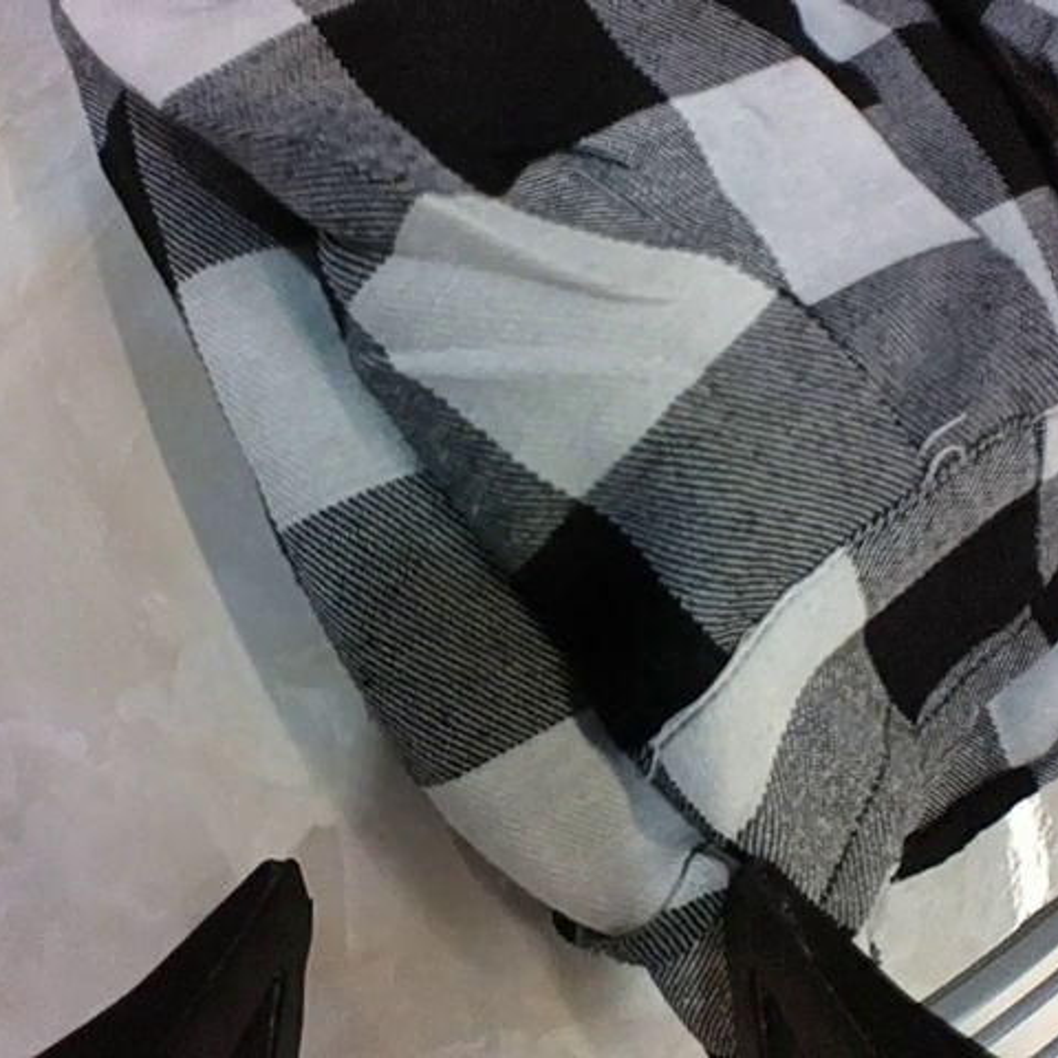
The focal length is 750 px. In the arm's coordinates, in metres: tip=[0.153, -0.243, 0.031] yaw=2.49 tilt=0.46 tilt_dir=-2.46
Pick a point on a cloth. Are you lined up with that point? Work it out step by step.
Cloth: at (719, 380)
Spot straight below the gripper: (517, 905)
Gap right in the picture ≈ 0.025 m
Gap up in the picture ≈ 0.069 m
Picture right, in the arm's axes = (cos(yaw), sin(yaw)) = (cos(2.49), sin(2.49)) = (-0.795, 0.606)
Picture up, in the arm's axes = (-sin(yaw), cos(yaw)) = (-0.606, -0.795)
Move = gap right × picture right + gap up × picture up = 0.025 × (-0.795, 0.606) + 0.069 × (-0.606, -0.795) = (-0.062, -0.040) m
New position = tip + move = (0.153, -0.243) + (-0.062, -0.040) = (0.091, -0.283) m
Distance to move = √((-0.062)² + (-0.040)²) = 0.074 m
Lined up (within 0.02 m)? 0.074 ≥ 0.02, so no
